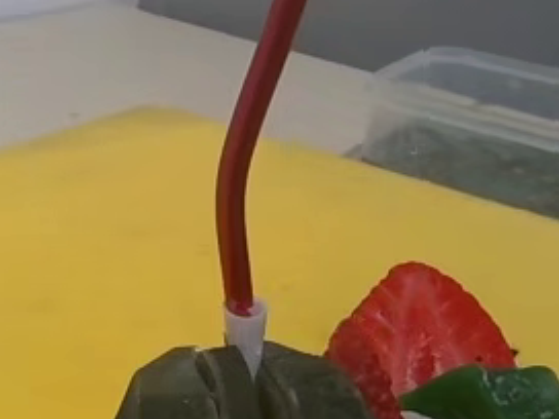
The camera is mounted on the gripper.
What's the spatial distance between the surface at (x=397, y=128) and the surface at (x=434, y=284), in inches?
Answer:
12.9 in
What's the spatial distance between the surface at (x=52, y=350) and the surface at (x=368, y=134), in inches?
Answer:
10.4 in
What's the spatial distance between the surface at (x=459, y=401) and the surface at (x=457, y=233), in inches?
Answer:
11.5 in
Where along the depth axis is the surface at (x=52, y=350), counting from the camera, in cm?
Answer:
26.2 cm
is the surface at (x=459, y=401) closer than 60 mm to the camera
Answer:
no
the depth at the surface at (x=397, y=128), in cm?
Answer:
46.7 cm
